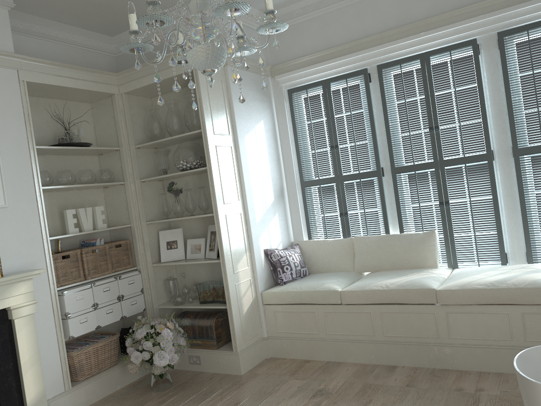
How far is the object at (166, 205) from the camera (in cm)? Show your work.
Edges: (162, 193), (167, 218)
Physical size ≈ 24.6 cm
Size in the image = √((167 − 162)² + (218 − 193)²) = 25 px
Focal length ≈ 470 px
Depth = focal length × physical size ÷ size in the image = 470 × 24.6 ÷ 25 = 462.5 cm
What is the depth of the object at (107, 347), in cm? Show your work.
Edges: (110, 332), (110, 366)
Physical size ≈ 30.5 cm
Size in the image = 366 − 332 = 34 px
Depth = focal length × physical size ÷ size in the image = 470 × 30.5 ÷ 34 = 421.6 cm
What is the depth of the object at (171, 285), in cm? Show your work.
Edges: (169, 270), (172, 300)
Physical size ≈ 30.0 cm
Size in the image = √((172 − 169)² + (300 − 270)²) = 30 px
Depth = focal length × physical size ÷ size in the image = 470 × 30.0 ÷ 30 = 470.0 cm
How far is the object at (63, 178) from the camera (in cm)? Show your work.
Edges: (54, 177), (75, 177)
Physical size ≈ 18.5 cm
Size in the image = 75 − 54 = 21 px
Depth = focal length × physical size ÷ size in the image = 470 × 18.5 ÷ 21 = 414.0 cm
